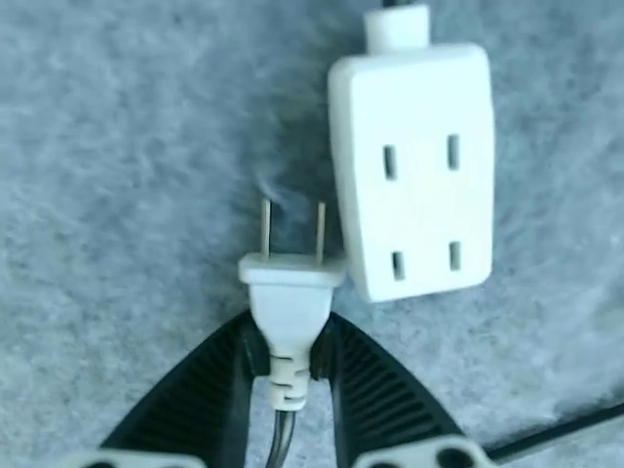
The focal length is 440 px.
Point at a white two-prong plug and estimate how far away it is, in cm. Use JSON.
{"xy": [290, 292], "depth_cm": 9.9}
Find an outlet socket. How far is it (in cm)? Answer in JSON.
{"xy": [415, 171], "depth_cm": 8.1}
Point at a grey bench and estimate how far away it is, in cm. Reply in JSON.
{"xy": [118, 145], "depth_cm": 9.4}
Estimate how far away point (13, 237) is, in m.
0.102
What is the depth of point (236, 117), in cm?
9.2
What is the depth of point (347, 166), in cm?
8.2
